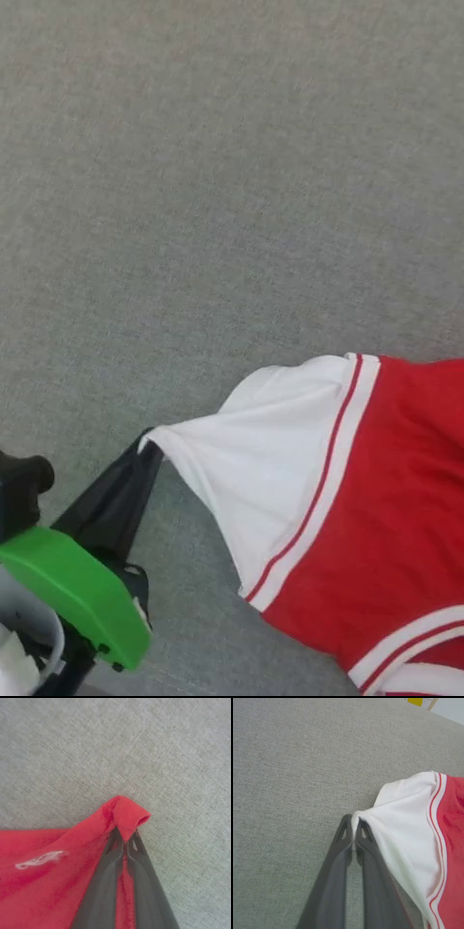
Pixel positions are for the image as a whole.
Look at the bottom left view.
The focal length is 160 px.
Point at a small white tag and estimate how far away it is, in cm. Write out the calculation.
Location: (40, 858)
Opposite edges: (15, 867), (67, 852)
Size in the image = √((67 − 15)² + (867 − 852)²) = 54 px
Physical size ≈ 3.1 cm
Distance = focal length × physical size / size in the image = 160 × 3.1 / 54 = 9.2 cm
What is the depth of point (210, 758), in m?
0.120
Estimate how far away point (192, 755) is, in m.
0.117
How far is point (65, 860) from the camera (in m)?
0.099
